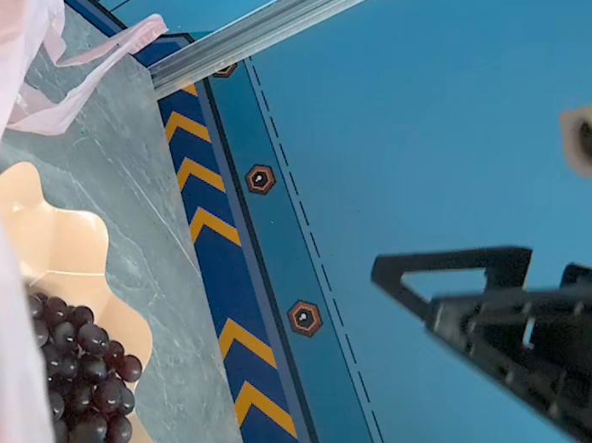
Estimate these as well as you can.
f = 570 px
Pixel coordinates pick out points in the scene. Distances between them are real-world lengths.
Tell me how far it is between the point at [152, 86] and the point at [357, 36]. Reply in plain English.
That's roughly 31.5 cm.
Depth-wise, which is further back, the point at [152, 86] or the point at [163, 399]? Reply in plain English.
the point at [152, 86]
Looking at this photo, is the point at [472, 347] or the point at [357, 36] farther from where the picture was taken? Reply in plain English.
The point at [357, 36], I'd say.
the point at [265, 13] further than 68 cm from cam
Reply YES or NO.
YES
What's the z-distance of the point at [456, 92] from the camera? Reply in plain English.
Roughly 88.4 cm from the viewpoint.
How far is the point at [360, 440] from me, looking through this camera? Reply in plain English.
I'd estimate 84.8 cm.
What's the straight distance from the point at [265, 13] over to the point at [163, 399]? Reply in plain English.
I'd say 57.4 cm.
